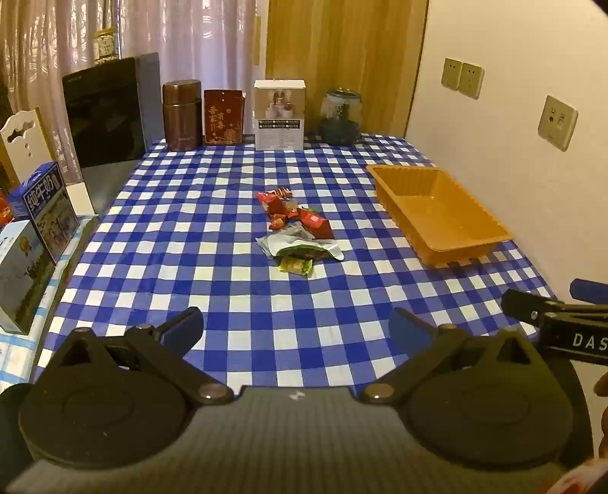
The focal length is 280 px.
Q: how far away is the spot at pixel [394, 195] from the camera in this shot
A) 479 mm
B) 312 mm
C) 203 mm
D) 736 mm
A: A
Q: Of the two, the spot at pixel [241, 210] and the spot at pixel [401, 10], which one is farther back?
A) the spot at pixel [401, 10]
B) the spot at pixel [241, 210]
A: A
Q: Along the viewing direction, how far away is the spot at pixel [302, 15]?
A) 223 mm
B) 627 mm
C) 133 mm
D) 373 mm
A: B
